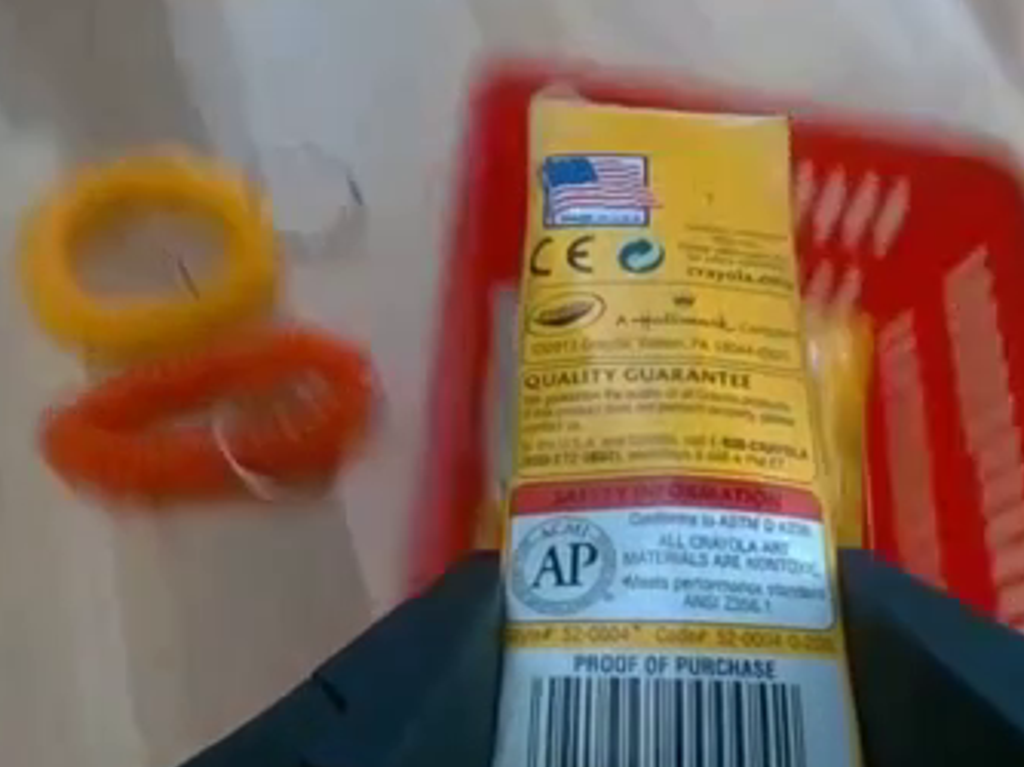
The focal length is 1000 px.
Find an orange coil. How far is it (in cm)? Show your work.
Pixel: (121, 446)
Edges: (49, 465), (372, 389)
Apparent size = √((372 - 49)² + (465 - 389)²) = 332 px
Real size ≈ 6.4 cm
Depth = focal length × real size / apparent size = 1000 × 6.4 / 332 = 19.3 cm
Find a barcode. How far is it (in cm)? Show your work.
Pixel: (633, 731)
Edges: (532, 735), (805, 741)
Apparent size = √((805 - 532)² + (741 - 735)²) = 273 px
Real size ≈ 2.5 cm
Depth = focal length × real size / apparent size = 1000 × 2.5 / 273 = 9.2 cm
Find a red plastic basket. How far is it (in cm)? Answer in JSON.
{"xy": [912, 197], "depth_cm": 21.0}
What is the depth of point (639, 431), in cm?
10.8
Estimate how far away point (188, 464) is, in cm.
19.6
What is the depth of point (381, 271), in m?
0.232
